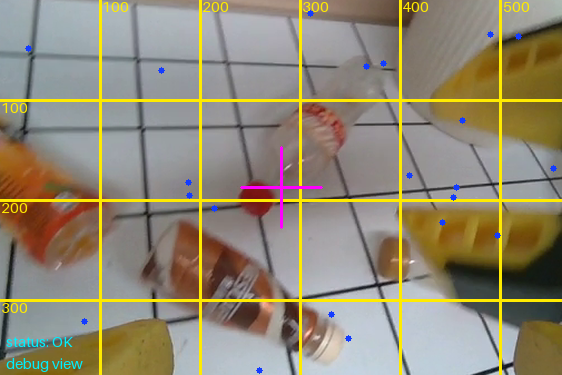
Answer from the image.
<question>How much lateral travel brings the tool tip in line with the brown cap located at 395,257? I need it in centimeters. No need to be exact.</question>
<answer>I need to move sideways to line up with the brown cap located at 395,257, and the move is 5 centimeters right.</answer>
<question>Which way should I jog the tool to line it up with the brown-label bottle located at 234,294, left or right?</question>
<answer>To grasp the brown-label bottle located at 234,294, the jaws have to slide left.</answer>
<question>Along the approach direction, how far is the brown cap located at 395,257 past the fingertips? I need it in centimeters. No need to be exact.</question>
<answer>The approach depth from the fingertips to the brown cap located at 395,257 is about 26 centimeters.</answer>
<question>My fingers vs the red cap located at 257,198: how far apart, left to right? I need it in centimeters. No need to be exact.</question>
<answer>The lateral offset of the red cap located at 257,198 from the gripper fingertips is 7 centimeters left.</answer>
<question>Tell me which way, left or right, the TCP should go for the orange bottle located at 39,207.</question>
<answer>With the gripper as reference, the orange bottle located at 39,207 sits to the left.</answer>
